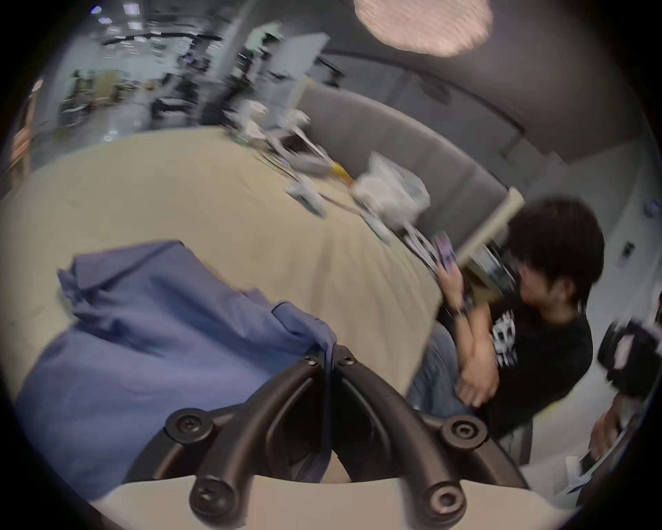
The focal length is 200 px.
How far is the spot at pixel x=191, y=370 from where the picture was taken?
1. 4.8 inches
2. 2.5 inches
1. 4.8 inches
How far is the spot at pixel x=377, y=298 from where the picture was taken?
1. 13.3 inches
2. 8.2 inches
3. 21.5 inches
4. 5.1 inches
1. 13.3 inches
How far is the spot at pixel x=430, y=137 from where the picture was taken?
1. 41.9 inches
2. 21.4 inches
2. 21.4 inches
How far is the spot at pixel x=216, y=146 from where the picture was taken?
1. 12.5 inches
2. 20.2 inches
2. 20.2 inches
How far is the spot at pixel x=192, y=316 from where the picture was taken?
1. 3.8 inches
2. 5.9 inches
2. 5.9 inches
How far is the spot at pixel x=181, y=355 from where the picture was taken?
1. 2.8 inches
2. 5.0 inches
2. 5.0 inches
